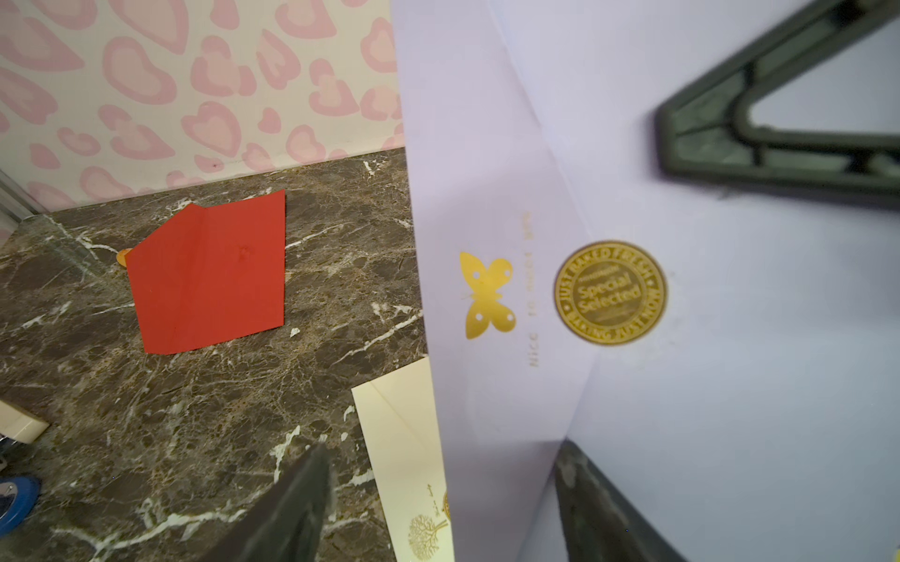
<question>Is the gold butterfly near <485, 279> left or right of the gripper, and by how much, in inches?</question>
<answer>0.5 right</answer>
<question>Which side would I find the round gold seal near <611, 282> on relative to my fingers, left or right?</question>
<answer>right</answer>
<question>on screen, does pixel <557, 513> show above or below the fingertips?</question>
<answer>below</answer>
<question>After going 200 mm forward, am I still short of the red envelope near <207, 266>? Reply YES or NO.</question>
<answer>YES</answer>
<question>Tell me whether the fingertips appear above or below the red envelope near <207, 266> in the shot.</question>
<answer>below</answer>
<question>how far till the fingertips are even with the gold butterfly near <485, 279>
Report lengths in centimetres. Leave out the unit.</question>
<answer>1.3</answer>
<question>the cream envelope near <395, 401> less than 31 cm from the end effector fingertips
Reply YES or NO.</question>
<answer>YES</answer>
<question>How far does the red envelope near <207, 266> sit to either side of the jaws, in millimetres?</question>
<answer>270 left</answer>
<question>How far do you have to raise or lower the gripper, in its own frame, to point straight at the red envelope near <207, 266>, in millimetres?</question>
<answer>64 down</answer>
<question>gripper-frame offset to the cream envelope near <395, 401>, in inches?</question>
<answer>1.5 left; 5.0 down; 5.5 forward</answer>
